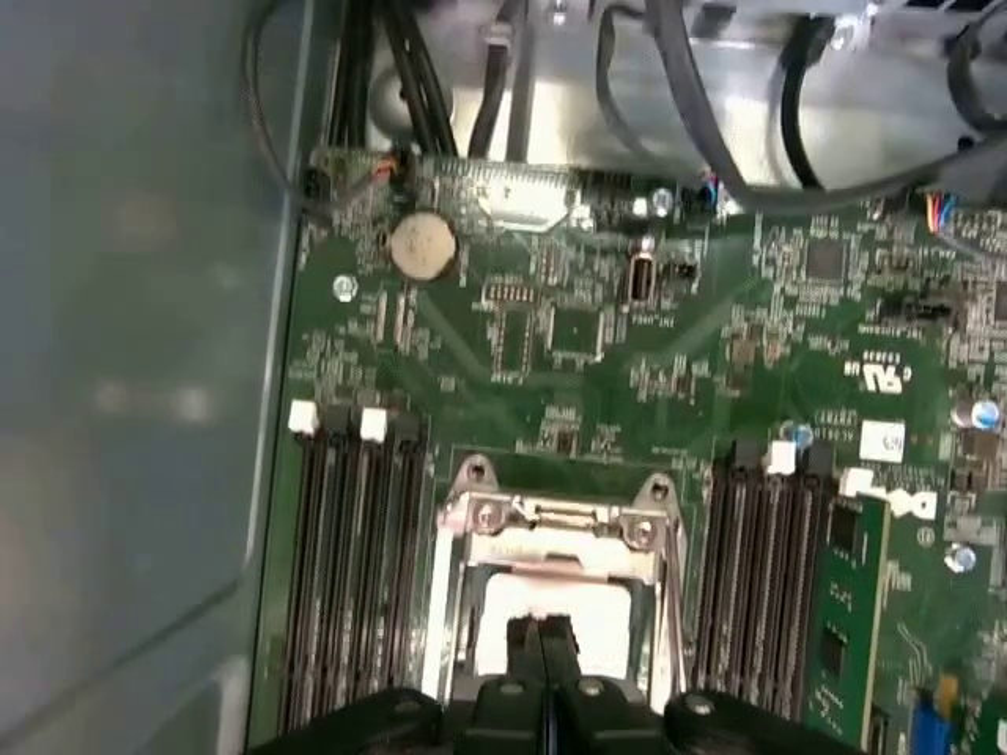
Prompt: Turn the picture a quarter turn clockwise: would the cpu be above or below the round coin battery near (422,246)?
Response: below

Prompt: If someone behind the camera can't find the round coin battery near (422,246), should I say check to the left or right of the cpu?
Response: left

